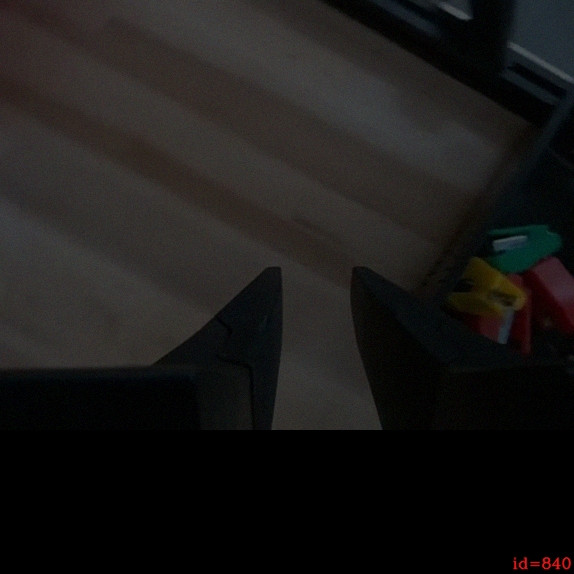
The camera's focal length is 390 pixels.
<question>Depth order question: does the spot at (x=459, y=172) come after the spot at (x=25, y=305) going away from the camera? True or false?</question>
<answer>true</answer>
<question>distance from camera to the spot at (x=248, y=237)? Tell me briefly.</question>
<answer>The spot at (x=248, y=237) sits about 0.20 m away.</answer>
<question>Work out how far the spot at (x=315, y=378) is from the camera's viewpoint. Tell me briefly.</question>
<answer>It's 0.19 m away.</answer>
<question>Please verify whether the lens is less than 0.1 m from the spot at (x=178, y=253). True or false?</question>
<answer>false</answer>
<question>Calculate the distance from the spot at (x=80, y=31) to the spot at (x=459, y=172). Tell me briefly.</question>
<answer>I'd say 0.22 m.</answer>
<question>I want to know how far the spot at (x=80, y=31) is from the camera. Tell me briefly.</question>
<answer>0.20 m.</answer>
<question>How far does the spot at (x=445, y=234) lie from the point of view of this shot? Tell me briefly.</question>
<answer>About 0.21 m from the camera.</answer>
